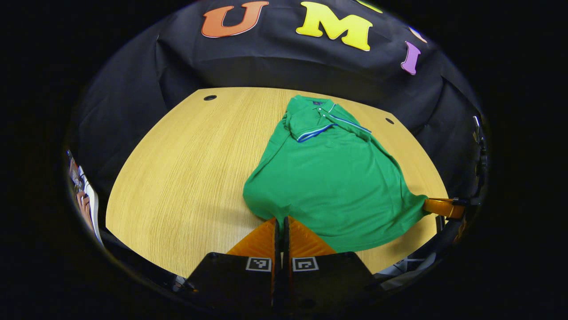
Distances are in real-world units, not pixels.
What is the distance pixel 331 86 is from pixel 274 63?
27.6 cm

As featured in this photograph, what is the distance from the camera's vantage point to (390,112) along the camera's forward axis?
60.7 centimetres

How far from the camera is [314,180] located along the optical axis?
0.244 meters

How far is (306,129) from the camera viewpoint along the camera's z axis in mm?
317

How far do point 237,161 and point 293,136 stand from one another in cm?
13.8

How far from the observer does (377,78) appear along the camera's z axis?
0.447 metres

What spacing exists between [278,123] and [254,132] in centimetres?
6.6

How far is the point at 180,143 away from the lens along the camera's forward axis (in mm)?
272

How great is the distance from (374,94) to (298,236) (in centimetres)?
76.4

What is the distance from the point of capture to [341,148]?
307mm

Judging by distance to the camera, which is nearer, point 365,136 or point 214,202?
point 214,202

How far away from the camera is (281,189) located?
227mm

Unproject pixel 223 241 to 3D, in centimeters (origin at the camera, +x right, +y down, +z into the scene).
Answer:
(-8.4, 12.6, 15.9)

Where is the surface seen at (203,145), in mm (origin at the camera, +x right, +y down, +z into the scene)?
(-176, -41, 274)

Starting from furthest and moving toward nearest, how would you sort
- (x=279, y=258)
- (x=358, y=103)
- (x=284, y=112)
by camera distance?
(x=358, y=103) → (x=284, y=112) → (x=279, y=258)

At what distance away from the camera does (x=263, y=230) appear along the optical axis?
116mm

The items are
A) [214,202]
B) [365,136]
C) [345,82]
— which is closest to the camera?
[214,202]

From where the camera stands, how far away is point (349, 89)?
1.766ft

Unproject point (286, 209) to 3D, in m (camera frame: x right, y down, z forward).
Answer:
(0.005, 0.080, 0.201)

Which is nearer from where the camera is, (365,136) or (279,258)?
(279,258)

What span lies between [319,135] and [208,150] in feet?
0.834

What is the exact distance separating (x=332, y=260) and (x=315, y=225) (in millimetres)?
132

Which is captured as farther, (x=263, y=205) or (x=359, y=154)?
(x=359, y=154)
